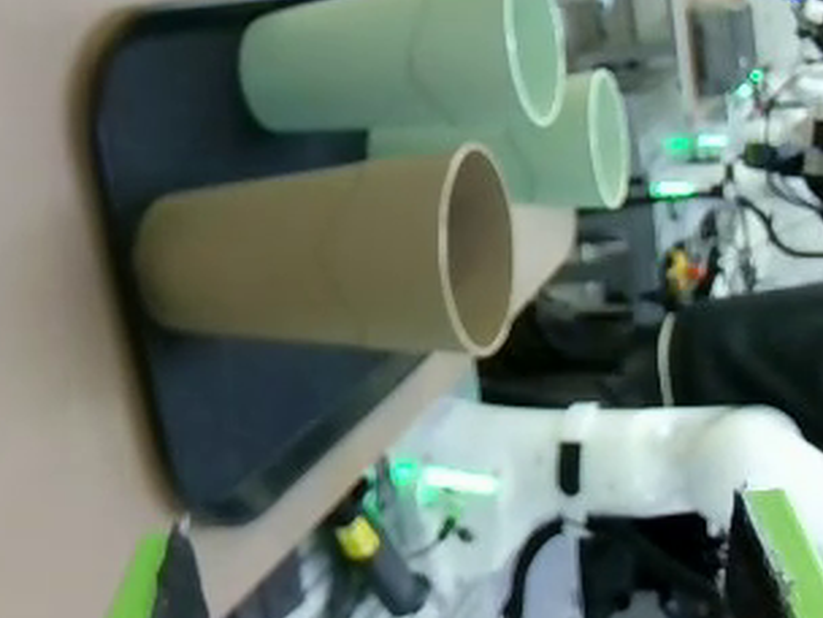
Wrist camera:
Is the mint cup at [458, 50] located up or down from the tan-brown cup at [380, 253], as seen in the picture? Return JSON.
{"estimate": "up"}
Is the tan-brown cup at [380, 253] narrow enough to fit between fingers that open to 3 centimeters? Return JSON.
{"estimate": false}
